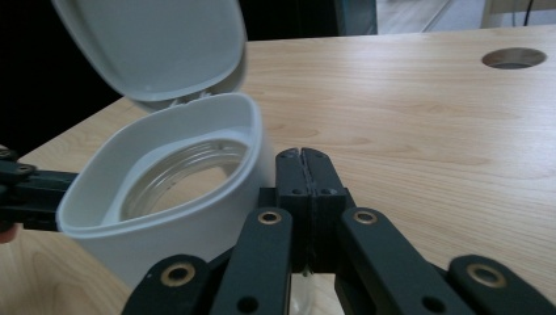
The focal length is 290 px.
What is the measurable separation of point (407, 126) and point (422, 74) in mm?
98

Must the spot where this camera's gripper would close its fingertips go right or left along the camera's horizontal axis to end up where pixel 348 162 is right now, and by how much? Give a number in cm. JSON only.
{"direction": "right", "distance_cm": 4.8}

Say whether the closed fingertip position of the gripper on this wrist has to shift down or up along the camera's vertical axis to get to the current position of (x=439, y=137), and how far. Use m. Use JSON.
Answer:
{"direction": "up", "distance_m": 0.022}

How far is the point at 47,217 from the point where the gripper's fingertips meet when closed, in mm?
112

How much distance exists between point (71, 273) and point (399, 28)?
237.0 cm

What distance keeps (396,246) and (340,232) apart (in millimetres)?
16

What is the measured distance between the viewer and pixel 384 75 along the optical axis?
1.064 feet

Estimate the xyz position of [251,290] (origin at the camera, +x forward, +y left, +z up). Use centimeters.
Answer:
(4.9, 0.5, -2.3)

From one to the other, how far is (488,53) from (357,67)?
13.7 cm

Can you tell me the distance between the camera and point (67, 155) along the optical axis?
0.388 metres

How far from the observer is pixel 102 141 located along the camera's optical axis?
1.292ft

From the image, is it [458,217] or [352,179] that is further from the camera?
[352,179]

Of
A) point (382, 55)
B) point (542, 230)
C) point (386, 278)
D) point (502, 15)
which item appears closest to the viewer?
point (386, 278)

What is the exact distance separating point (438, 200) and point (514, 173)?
52mm

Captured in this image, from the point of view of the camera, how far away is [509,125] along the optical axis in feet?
0.700

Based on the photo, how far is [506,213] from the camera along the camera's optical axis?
16.1cm

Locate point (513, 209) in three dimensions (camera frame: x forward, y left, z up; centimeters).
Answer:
(16.2, -13.5, -3.0)

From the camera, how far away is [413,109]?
0.851 ft

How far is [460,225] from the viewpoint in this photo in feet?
0.535

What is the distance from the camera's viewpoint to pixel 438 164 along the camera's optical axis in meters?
0.202

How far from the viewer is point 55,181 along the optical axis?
131 millimetres

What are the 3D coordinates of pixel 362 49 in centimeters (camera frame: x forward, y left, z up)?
(39.8, -11.9, 15.1)

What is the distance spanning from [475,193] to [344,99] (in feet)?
0.539

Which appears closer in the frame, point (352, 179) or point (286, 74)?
point (352, 179)

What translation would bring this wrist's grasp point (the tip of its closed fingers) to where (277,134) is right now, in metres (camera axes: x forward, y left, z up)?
(0.175, 0.009, 0.029)

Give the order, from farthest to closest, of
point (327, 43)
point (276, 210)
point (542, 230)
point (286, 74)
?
point (327, 43)
point (286, 74)
point (542, 230)
point (276, 210)
